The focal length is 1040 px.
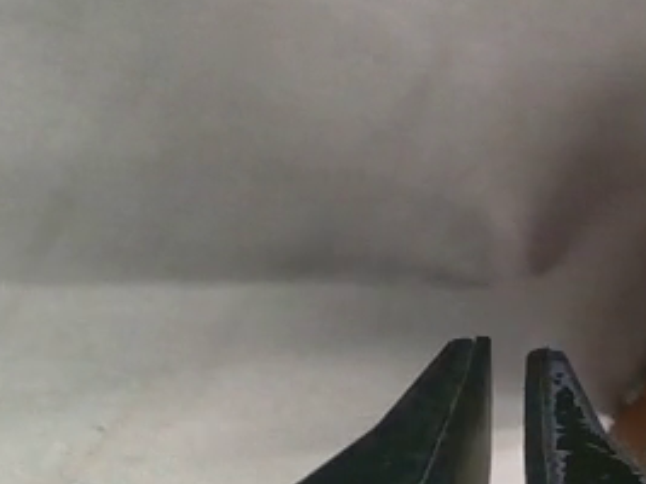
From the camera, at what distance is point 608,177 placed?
14.4cm

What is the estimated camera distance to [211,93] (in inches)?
4.84

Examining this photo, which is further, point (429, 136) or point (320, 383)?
point (320, 383)

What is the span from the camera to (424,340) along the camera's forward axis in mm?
166

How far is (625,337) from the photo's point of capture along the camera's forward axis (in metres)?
0.18

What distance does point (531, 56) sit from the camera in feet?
0.41

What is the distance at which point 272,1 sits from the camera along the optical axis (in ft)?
0.38

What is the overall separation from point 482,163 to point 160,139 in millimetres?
41

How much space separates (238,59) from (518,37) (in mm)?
33

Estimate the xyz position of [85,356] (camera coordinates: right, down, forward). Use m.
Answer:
(-0.031, 0.015, 0.154)

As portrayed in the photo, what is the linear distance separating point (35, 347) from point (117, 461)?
32mm

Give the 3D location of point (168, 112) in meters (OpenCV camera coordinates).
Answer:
(-0.017, -0.015, 0.124)

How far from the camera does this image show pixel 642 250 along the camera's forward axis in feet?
0.52

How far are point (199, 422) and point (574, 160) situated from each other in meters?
0.07

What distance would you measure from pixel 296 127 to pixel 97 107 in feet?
0.07

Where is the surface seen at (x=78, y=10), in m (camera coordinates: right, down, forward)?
(-0.024, -0.024, 0.113)

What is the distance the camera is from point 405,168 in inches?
5.38

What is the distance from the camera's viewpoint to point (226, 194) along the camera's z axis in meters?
0.14

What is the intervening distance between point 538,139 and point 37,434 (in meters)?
0.09
